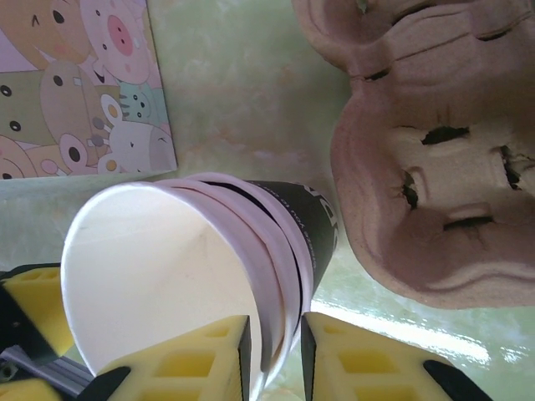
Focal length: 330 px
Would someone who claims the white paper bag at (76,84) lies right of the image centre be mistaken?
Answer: yes
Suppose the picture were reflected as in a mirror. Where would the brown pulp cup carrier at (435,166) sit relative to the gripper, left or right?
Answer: left
